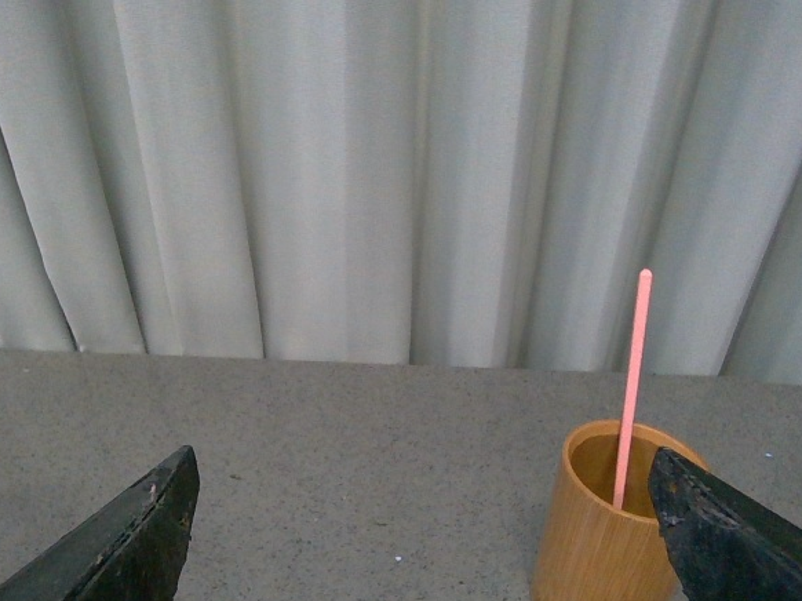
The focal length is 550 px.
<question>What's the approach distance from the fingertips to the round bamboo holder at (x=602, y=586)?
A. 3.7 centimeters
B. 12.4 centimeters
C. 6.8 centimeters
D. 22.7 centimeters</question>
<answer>B. 12.4 centimeters</answer>
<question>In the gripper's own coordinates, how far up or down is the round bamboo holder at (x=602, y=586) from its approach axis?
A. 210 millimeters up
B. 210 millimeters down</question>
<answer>B. 210 millimeters down</answer>
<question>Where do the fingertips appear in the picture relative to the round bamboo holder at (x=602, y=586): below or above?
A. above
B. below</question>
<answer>A. above</answer>
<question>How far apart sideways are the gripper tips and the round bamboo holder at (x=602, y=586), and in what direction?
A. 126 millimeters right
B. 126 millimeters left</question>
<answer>A. 126 millimeters right</answer>
